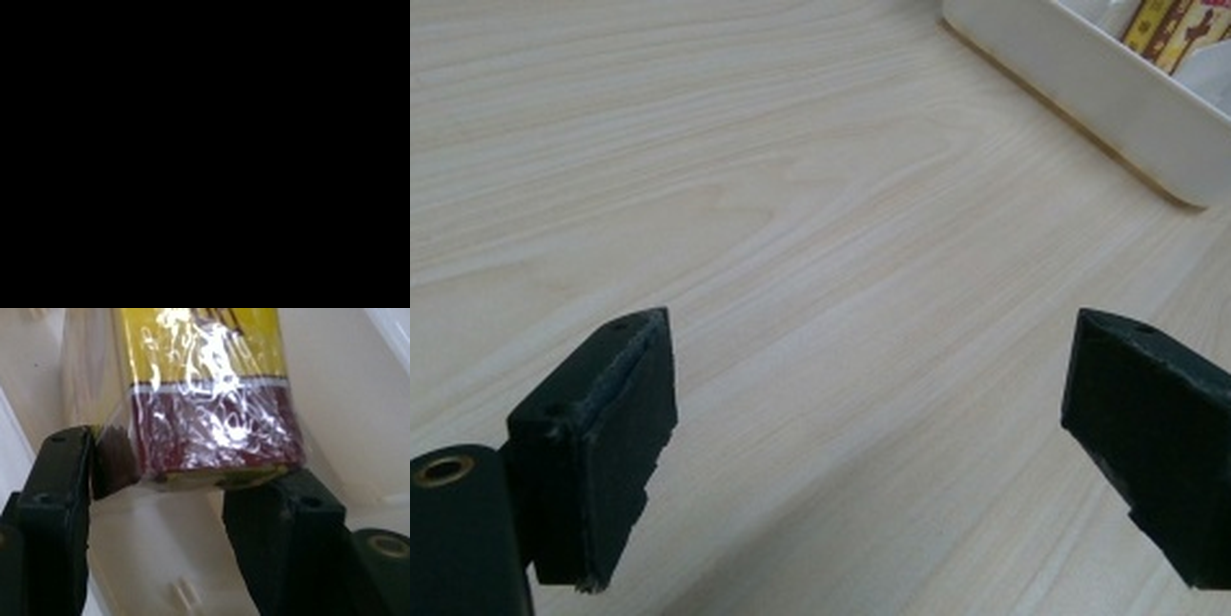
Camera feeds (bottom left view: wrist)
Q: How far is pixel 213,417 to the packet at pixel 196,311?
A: 1.6 cm
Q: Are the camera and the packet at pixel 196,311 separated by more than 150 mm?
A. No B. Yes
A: A. No
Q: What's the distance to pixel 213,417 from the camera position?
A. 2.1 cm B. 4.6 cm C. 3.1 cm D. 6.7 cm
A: D. 6.7 cm
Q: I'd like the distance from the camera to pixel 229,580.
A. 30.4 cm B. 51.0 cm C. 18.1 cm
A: C. 18.1 cm
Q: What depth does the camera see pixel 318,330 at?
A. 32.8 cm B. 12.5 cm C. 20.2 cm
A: C. 20.2 cm
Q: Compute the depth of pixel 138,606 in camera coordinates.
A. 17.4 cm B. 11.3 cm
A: A. 17.4 cm
